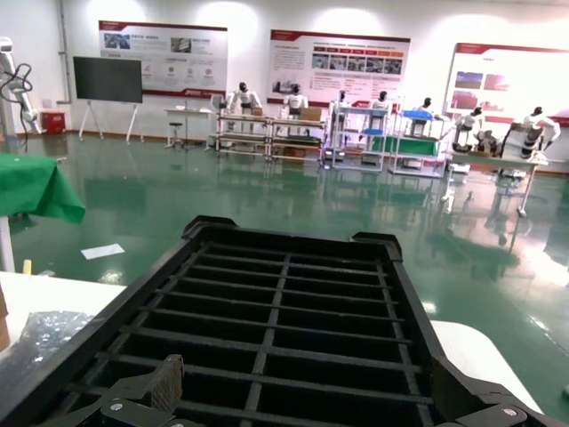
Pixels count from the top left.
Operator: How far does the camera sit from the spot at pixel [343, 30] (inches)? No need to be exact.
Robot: About 259 inches from the camera.
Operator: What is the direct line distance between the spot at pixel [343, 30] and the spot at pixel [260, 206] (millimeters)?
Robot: Straight line: 4499 millimeters.
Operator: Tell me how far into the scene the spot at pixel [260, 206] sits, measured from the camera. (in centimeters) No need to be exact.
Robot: Estimated at 400 centimeters.
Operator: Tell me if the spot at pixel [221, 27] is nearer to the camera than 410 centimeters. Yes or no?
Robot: no
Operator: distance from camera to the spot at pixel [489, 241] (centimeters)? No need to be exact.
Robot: Roughly 351 centimeters.
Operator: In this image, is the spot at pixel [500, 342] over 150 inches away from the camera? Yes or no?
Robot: no
